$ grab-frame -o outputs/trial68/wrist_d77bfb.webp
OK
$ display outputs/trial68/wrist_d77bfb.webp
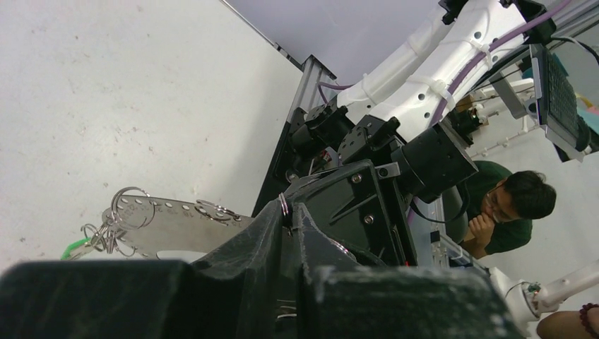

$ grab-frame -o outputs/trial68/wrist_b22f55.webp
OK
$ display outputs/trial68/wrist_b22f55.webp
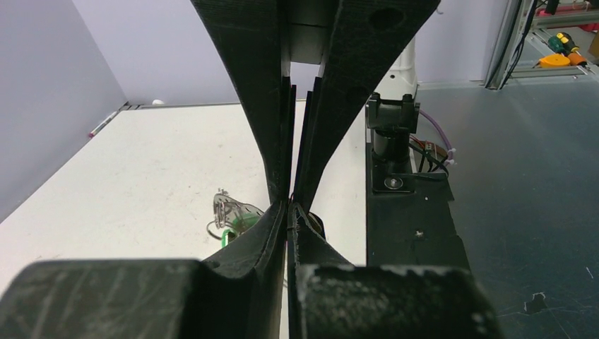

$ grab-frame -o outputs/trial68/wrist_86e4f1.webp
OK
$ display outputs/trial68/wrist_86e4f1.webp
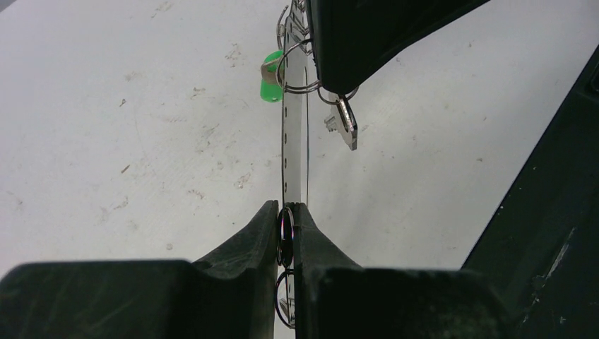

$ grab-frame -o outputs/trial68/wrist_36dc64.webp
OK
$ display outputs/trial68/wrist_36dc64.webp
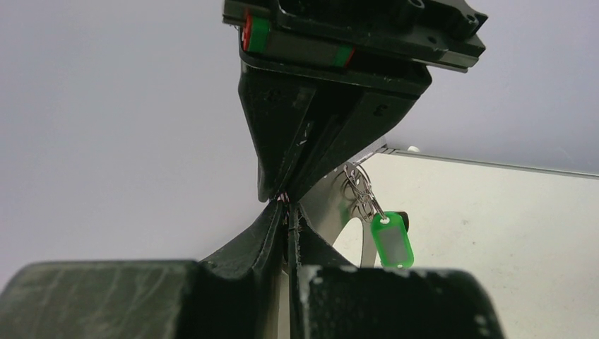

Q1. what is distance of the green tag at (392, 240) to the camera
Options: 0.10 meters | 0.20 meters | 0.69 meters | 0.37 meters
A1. 0.20 meters

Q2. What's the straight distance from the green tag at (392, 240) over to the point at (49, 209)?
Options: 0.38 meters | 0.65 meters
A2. 0.65 meters

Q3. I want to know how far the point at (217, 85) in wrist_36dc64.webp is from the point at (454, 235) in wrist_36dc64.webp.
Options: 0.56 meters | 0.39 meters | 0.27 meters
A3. 0.56 meters

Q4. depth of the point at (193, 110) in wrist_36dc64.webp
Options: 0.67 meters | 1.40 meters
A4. 0.67 meters

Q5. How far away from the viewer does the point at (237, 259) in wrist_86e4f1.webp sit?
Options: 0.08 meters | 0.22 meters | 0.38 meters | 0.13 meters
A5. 0.08 meters

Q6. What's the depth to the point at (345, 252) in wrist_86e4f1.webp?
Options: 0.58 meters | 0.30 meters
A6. 0.30 meters

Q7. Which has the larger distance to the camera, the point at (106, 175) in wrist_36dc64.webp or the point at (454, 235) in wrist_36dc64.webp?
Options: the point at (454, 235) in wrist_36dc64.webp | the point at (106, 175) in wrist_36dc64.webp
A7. the point at (106, 175) in wrist_36dc64.webp

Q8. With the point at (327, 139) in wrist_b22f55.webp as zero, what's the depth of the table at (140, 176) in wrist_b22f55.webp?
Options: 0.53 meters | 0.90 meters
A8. 0.53 meters

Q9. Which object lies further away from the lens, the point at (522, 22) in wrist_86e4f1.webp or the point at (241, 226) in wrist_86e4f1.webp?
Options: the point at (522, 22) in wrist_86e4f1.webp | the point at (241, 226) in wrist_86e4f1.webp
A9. the point at (522, 22) in wrist_86e4f1.webp

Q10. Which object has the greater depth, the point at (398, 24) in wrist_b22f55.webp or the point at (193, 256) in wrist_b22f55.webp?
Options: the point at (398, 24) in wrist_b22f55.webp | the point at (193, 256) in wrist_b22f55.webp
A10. the point at (193, 256) in wrist_b22f55.webp

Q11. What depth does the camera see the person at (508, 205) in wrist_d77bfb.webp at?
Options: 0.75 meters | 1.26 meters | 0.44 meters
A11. 1.26 meters

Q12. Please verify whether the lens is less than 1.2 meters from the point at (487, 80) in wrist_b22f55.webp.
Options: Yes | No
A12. Yes

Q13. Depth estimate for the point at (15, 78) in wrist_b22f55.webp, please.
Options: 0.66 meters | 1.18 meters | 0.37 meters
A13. 0.66 meters

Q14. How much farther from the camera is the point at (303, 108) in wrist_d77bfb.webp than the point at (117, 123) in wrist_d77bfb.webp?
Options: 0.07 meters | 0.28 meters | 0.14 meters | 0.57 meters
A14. 0.28 meters

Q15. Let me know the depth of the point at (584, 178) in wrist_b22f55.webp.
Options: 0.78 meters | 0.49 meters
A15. 0.49 meters

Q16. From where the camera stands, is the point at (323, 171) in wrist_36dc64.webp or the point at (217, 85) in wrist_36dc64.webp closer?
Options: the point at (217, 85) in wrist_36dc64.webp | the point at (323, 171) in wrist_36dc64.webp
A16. the point at (323, 171) in wrist_36dc64.webp

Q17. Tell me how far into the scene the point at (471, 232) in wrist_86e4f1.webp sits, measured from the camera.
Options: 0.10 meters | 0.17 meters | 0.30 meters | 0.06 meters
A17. 0.30 meters

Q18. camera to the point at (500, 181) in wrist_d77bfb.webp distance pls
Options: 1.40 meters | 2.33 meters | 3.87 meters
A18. 1.40 meters

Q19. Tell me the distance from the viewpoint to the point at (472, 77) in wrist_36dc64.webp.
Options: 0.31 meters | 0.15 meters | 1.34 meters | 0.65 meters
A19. 0.65 meters

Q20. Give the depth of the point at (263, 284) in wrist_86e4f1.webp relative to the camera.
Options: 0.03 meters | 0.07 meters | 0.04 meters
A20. 0.07 meters

